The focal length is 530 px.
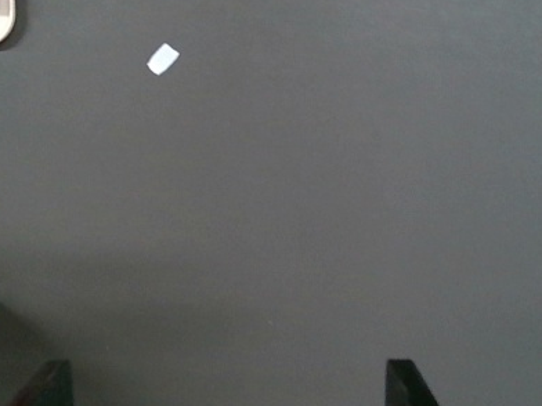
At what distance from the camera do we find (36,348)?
576 millimetres

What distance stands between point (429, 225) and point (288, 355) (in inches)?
7.97

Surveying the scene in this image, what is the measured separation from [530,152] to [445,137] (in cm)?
8.6

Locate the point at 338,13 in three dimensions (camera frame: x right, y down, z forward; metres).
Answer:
(0.064, -0.181, 0.503)

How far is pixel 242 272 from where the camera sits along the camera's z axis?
55.7 cm

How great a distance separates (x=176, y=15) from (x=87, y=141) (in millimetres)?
153

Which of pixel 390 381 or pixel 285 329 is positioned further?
pixel 285 329

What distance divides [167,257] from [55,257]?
119 millimetres

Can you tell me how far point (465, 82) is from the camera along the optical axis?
0.517 m

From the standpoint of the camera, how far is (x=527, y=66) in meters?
0.514

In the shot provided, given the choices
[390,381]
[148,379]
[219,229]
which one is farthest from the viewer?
[148,379]

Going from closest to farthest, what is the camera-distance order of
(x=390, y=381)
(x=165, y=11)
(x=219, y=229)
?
(x=390, y=381) → (x=165, y=11) → (x=219, y=229)

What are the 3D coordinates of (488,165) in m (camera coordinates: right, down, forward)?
(0.216, -0.038, 0.534)

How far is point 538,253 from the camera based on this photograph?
553 millimetres

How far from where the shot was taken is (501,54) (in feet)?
1.678

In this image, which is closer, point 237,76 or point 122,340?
point 237,76

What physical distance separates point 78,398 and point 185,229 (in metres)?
0.231

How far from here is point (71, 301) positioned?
0.565 metres

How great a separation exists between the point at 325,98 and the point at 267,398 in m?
0.328

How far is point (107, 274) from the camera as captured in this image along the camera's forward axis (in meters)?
0.558

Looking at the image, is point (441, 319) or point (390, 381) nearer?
point (390, 381)

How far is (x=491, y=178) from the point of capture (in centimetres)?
53.6

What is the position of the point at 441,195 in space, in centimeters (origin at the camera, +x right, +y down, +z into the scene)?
(17.1, -0.8, 54.0)
